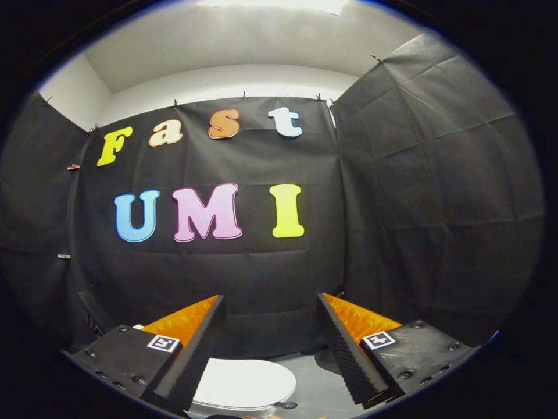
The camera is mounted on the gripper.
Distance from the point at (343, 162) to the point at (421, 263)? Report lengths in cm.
Around 75.1 centimeters
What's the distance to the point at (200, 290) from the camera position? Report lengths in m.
Around 0.826 meters
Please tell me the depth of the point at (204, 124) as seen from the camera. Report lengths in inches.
Around 41.8 inches
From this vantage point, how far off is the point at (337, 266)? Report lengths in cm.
Around 95.2 centimeters
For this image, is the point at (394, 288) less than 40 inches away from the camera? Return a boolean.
True
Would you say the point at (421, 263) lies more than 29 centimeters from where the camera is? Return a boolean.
True
